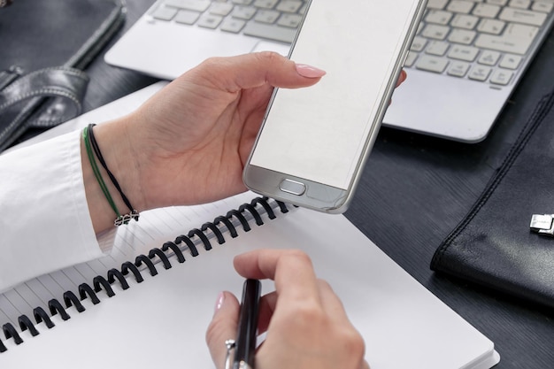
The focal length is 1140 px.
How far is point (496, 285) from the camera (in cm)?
61.2
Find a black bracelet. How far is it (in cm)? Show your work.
Pixel: (112, 178)
Endpoints: (88, 125), (134, 219)
Size in the image = sqrt((134 - 88)^2 + (219 - 125)^2) = 105 px
Real size: about 6.1 cm
Depth = focal length * real size / size in the image = 1140 * 6.1 / 105 = 66.2 cm
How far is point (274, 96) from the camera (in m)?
0.665
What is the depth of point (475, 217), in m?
0.642
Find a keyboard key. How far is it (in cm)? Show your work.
Pixel: (510, 39)
Endpoints: (475, 44), (536, 34)
Size in the image = sqrt((536 - 475)^2 + (44 - 34)^2) = 62 px
Real size: about 4.0 cm
Depth = focal length * real size / size in the image = 1140 * 4.0 / 62 = 73.5 cm
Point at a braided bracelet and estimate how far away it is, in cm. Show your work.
Pixel: (100, 180)
Endpoints: (84, 129), (127, 223)
Size in the image = sqrt((127 - 84)^2 + (223 - 129)^2) = 103 px
Real size: about 6.0 cm
Depth = focal length * real size / size in the image = 1140 * 6.0 / 103 = 66.4 cm
